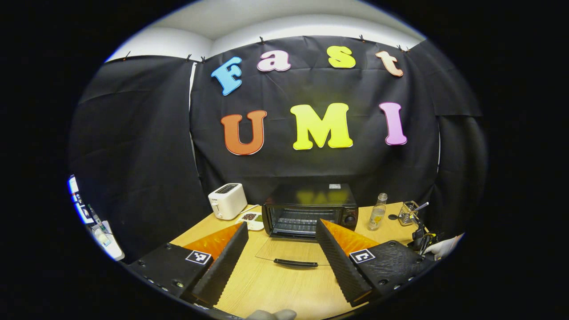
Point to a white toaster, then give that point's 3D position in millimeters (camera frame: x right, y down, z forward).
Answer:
[227, 201], at (-253, 200, 595)

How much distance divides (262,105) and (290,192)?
1.894 feet

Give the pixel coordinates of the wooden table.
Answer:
(284, 285)

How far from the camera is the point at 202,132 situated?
0.810 m

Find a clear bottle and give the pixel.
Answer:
(377, 211)

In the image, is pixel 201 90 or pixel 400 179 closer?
pixel 400 179

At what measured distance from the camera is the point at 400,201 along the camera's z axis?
0.632 meters

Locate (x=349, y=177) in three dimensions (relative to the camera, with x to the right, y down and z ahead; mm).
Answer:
(360, 89, 705)

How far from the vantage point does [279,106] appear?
0.748 m

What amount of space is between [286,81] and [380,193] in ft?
3.035

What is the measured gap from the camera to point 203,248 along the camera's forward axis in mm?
77

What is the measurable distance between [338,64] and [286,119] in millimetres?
542

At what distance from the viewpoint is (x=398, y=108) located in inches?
22.13

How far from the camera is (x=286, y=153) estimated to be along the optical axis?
77.1 cm

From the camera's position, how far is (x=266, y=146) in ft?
2.585

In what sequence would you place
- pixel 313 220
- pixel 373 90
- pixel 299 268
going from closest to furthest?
pixel 299 268 → pixel 313 220 → pixel 373 90

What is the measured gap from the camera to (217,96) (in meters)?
0.786

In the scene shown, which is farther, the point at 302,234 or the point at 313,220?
the point at 313,220

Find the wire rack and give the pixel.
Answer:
[295,224]

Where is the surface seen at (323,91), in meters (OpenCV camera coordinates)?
(0.226, -0.453, 0.680)

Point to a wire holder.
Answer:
[409,212]

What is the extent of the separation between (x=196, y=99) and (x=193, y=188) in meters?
0.697

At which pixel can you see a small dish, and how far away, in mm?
(252, 218), 609 mm
